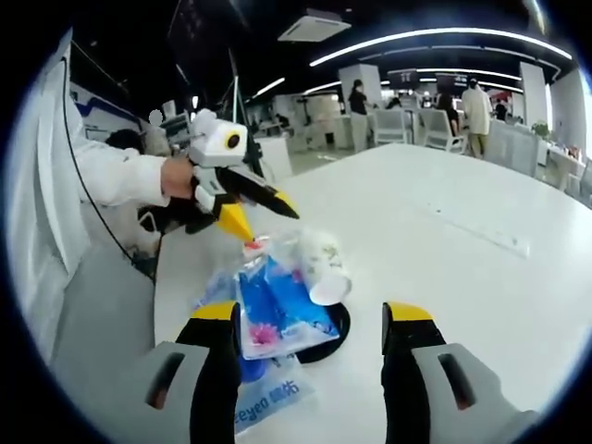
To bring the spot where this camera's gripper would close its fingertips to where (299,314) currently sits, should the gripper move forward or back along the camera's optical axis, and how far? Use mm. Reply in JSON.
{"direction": "forward", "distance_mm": 46}

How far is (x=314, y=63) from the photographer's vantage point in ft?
13.592

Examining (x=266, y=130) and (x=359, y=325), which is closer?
(x=359, y=325)

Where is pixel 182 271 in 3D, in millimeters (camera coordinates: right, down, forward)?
(-265, 119, 348)

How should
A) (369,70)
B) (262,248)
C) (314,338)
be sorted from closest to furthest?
(314,338), (262,248), (369,70)

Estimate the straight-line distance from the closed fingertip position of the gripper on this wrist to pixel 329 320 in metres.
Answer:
0.098

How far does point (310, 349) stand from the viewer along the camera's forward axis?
183 mm

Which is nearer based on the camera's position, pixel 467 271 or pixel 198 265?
pixel 467 271

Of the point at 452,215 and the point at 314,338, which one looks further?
the point at 452,215

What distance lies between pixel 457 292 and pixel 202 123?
42.2cm

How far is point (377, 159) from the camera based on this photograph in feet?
2.436

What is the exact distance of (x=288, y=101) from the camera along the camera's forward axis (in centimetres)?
482.4

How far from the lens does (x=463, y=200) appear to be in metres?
0.371

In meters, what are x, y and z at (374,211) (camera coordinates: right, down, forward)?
(0.151, -0.011, 0.416)

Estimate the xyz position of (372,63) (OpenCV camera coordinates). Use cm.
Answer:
(184.4, -425.4, 398.0)

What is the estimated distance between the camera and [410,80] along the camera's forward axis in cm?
231.8

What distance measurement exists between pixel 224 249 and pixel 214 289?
159mm

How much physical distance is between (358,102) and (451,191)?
3250 mm

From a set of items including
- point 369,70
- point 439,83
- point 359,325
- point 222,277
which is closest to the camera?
point 359,325

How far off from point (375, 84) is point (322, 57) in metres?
1.608

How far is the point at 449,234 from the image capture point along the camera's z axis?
0.292 meters

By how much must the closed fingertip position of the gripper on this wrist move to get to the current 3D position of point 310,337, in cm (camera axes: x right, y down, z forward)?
(-0.7, 5.9, 3.3)

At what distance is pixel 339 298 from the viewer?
22.1 cm

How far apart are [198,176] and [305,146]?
15.751 ft

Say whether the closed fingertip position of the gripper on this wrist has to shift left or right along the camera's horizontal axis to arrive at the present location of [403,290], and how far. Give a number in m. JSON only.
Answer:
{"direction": "right", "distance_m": 0.121}

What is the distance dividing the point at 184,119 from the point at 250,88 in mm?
2132

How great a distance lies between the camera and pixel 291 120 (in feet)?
16.349
